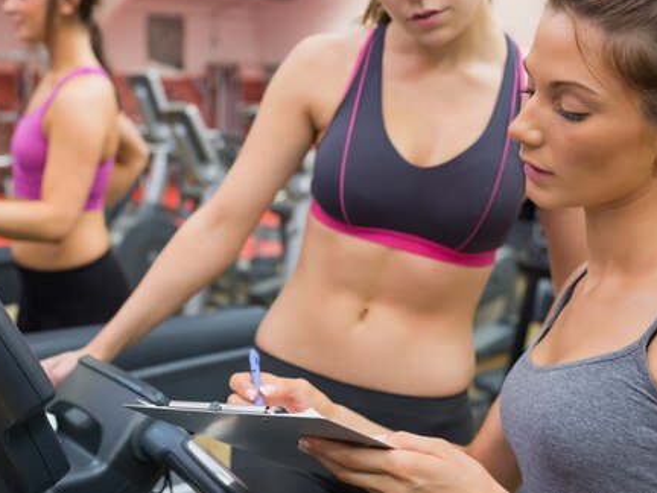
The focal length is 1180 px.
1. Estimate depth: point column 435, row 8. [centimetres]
169
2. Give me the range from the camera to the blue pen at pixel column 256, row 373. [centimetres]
142
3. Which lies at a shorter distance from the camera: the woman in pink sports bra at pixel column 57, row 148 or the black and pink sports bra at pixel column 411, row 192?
black and pink sports bra
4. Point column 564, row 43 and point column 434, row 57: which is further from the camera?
point column 434, row 57
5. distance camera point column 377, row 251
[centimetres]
174
